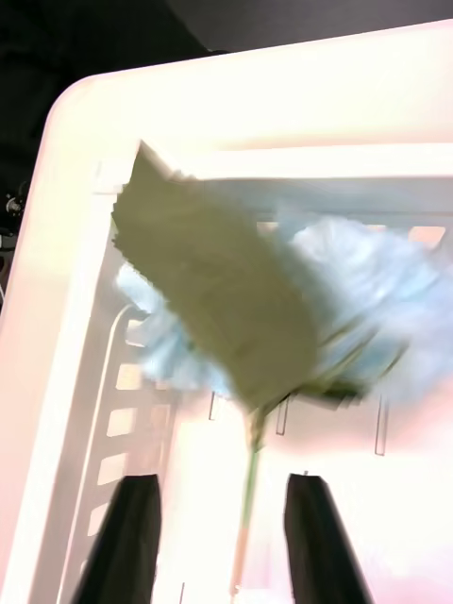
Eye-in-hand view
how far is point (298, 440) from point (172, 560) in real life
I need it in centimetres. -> 11.7 cm.
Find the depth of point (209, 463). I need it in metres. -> 0.247 m.
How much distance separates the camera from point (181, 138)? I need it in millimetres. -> 322 mm.
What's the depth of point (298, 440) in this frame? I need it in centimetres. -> 23.3 cm.
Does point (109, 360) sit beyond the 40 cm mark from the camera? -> No.
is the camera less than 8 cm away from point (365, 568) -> No.
